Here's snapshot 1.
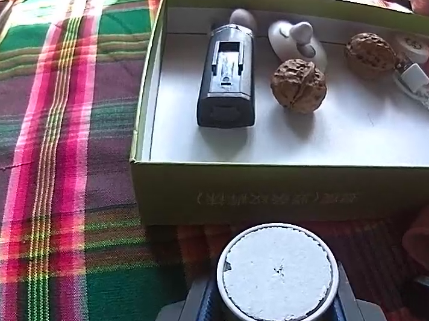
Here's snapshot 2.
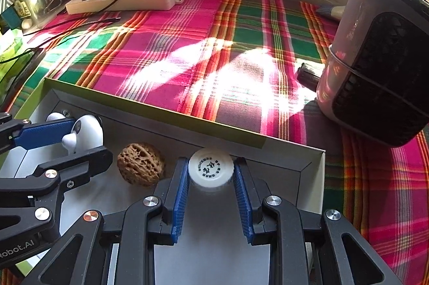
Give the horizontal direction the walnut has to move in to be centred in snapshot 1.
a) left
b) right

a

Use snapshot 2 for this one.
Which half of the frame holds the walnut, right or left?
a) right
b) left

b

